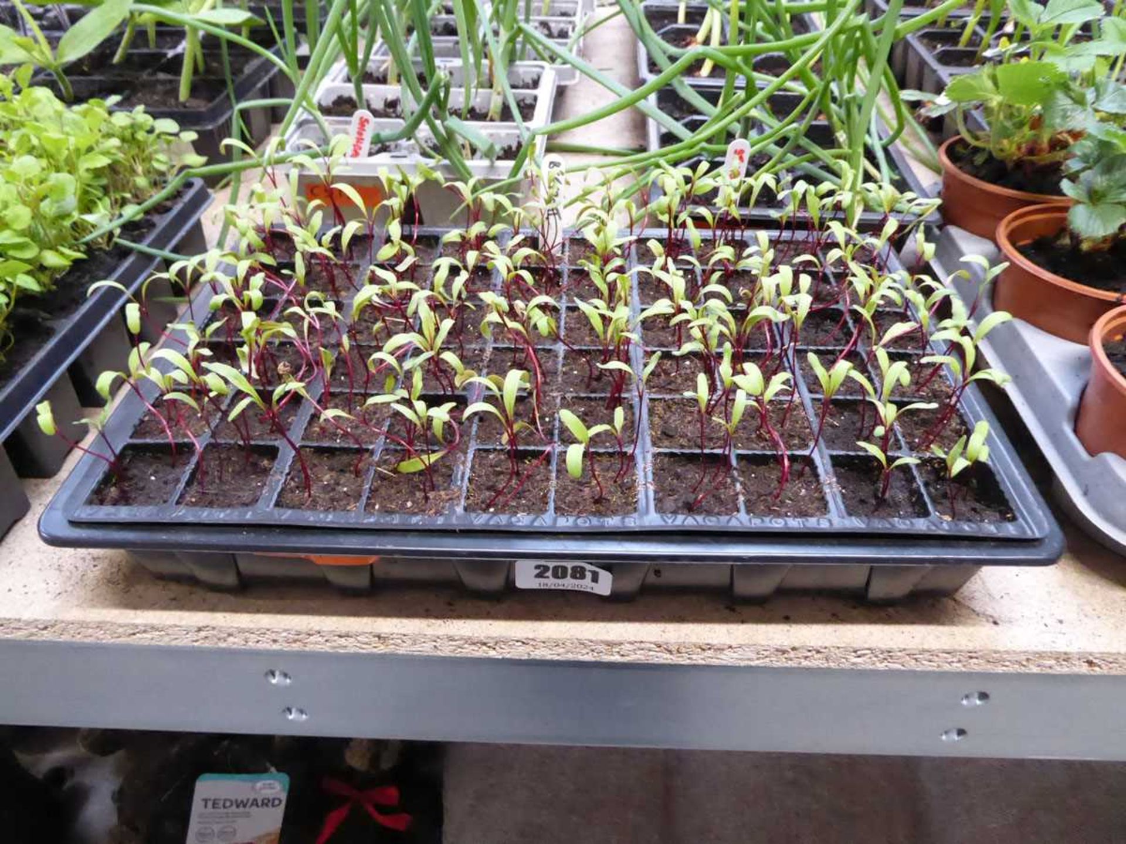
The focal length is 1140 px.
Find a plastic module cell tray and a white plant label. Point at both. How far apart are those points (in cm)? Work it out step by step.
Plastic module cell tray: pixel (466, 523), depth ≈ 45.3 cm
White plant label: pixel (563, 577), depth ≈ 46.1 cm
Offset across the image ≈ 4.5 cm
Depth offset = 46.1 - 45.3 = 0.8 cm
Distance = √(offset across the image² + depth offset²) = √(4.5² + 0.8²) = 4.6 cm
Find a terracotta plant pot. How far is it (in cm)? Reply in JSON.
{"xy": [981, 198], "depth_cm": 63.4}
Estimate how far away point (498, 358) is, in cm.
56.7
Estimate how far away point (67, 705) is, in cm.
47.2
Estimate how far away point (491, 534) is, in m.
0.45
